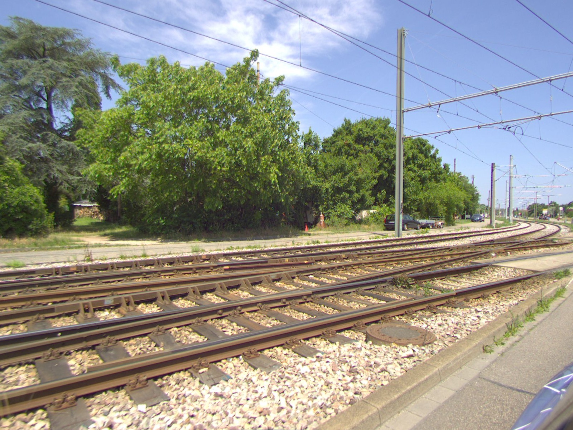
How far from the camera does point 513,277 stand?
27.5 feet

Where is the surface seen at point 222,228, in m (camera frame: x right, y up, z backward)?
(-3.84, -0.80, -21.05)

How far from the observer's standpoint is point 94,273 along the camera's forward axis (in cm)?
840

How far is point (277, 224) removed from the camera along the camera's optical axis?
24617 mm

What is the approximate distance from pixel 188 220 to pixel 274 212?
19.9ft

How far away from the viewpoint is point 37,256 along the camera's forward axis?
1133 cm

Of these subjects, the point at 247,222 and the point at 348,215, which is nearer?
the point at 247,222

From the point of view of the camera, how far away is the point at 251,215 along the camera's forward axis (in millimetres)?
22301

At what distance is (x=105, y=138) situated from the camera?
19679mm

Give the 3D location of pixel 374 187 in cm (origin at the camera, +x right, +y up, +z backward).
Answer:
(921, 278, -3802)

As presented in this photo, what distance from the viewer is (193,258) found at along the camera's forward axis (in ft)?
34.1

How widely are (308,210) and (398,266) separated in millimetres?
21874

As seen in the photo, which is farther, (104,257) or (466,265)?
(104,257)

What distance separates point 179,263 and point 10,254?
280 inches

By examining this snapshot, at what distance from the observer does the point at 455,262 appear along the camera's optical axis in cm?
1151

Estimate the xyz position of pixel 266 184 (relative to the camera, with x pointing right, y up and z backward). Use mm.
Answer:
(-1188, 1718, -20374)

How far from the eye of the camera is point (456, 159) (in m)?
58.8

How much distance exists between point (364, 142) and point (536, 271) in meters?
36.7

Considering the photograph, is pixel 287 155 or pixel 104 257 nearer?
pixel 104 257

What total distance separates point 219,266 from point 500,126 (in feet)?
53.0

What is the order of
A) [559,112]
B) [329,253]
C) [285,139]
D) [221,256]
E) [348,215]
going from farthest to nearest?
[348,215] → [285,139] → [559,112] → [329,253] → [221,256]

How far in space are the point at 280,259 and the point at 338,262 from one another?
1649 millimetres

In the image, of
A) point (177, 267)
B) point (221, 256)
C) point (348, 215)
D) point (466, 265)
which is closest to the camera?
point (177, 267)
